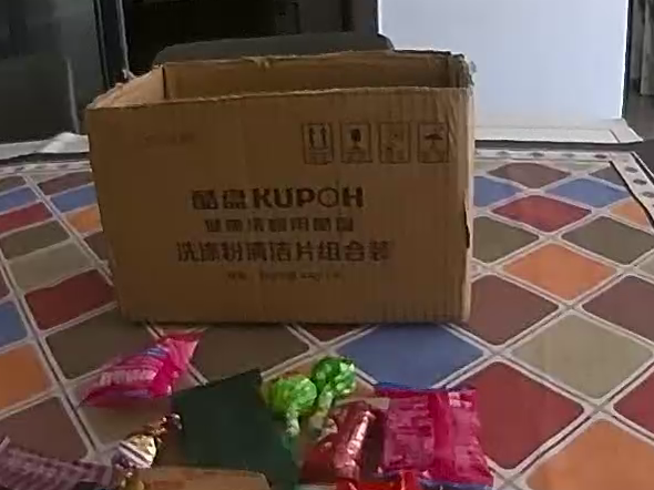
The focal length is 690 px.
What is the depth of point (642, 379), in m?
0.37
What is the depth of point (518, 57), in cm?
155.2
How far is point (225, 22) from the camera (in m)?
3.37
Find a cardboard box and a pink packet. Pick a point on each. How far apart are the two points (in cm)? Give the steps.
Cardboard box: at (272, 187), depth ≈ 38.1 cm
Pink packet: at (431, 438), depth ≈ 31.2 cm
Difference across the image ≈ 15.4 cm
Depth difference = 38.1 - 31.2 = 6.9 cm
Distance = sqrt(difference across the image^2 + depth difference^2) = sqrt(15.4^2 + 6.9^2) = 16.9 cm
